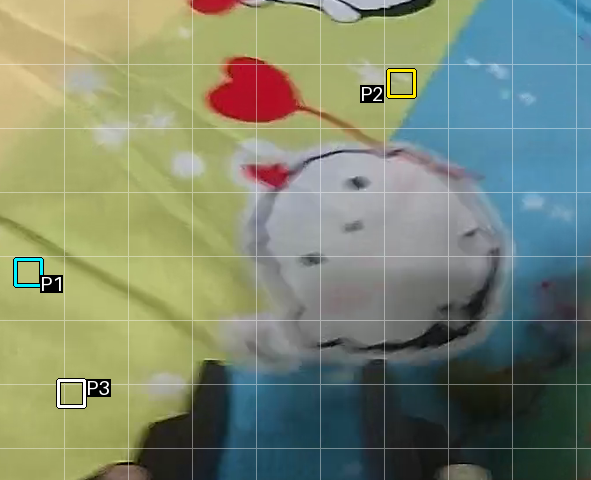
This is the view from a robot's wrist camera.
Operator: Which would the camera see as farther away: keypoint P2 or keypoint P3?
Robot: Keypoint P2
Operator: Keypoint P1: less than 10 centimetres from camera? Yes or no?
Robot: No
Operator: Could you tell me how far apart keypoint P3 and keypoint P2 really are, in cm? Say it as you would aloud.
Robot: Twenty-one centimetres
